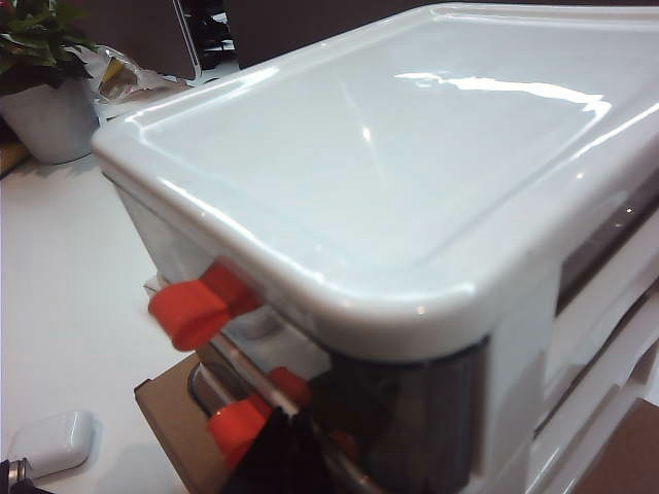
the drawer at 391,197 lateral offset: 1.9 centimeters to the right
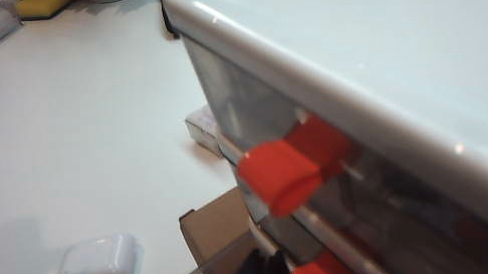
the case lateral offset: 15.4 centimeters to the left
